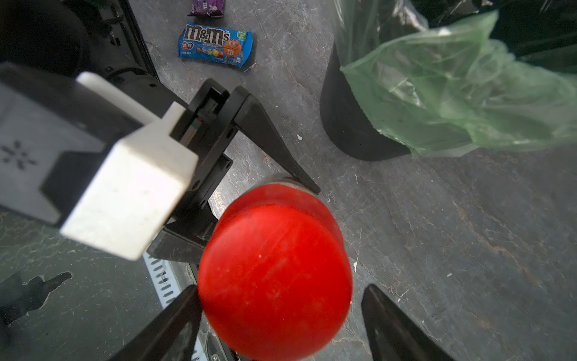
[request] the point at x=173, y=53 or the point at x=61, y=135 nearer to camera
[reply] The point at x=61, y=135
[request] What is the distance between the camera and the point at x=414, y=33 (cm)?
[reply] About 9.6 cm
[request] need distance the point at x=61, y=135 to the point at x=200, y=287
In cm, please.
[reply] About 6.4 cm
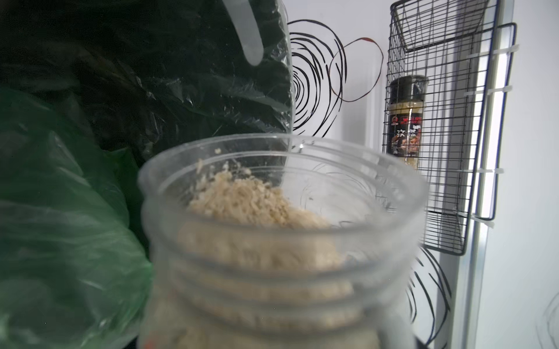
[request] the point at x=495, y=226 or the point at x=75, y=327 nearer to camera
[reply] The point at x=75, y=327
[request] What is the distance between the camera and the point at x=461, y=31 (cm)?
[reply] About 30.0 cm
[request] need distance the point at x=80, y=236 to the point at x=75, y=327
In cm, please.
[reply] About 3.0 cm
